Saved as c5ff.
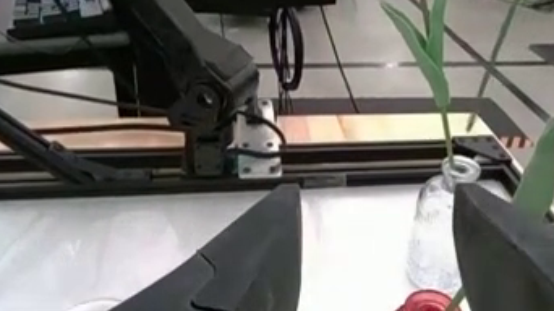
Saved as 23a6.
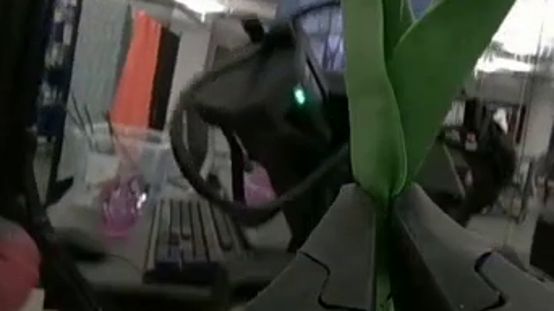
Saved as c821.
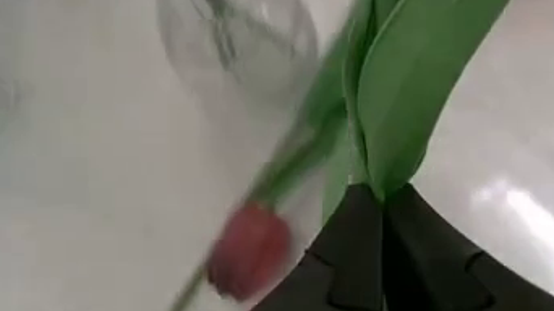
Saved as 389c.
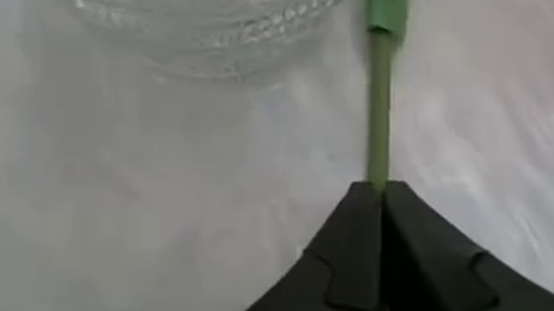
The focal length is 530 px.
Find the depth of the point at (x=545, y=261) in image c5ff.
~2.7 in
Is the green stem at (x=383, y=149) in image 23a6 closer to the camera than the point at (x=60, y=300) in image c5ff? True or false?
True
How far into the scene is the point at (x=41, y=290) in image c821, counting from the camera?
~12.7 in
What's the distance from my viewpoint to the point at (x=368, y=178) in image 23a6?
~4.5 in
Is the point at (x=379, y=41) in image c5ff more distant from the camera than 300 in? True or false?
False
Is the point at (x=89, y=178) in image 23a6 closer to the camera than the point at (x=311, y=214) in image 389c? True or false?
False
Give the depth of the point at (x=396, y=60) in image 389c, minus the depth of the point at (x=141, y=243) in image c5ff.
-17.5 in
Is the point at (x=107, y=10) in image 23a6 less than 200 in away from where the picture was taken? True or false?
True
